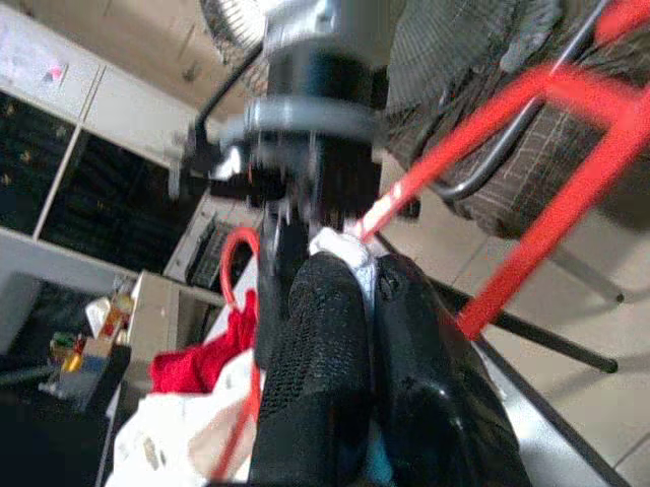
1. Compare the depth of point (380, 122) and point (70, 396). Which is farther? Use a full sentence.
Of point (380, 122) and point (70, 396), the more remote from the camera is point (70, 396).
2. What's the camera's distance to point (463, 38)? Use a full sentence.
The range from the camera to point (463, 38) is 62.5 cm.
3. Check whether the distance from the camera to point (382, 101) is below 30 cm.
yes
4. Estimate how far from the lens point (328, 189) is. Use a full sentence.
Point (328, 189) has a depth from the camera of 15.7 cm.
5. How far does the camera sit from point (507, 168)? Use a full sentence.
Point (507, 168) has a depth from the camera of 64.8 cm.
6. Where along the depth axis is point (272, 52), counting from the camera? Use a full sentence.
The camera depth at point (272, 52) is 17.1 cm.
